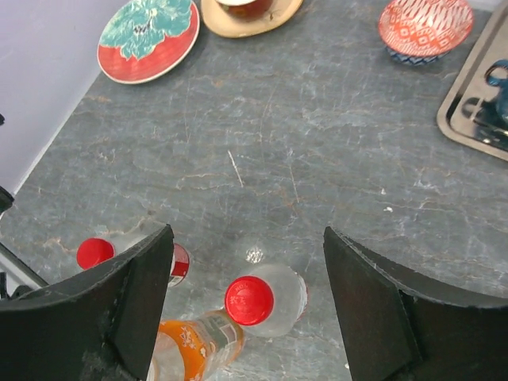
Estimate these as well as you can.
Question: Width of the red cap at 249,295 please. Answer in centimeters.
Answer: 3.2 centimeters.

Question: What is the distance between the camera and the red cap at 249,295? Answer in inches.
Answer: 7.9 inches.

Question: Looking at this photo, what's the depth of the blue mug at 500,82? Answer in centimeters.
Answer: 39.8 centimeters.

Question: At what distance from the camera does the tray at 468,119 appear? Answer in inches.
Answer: 16.6 inches.

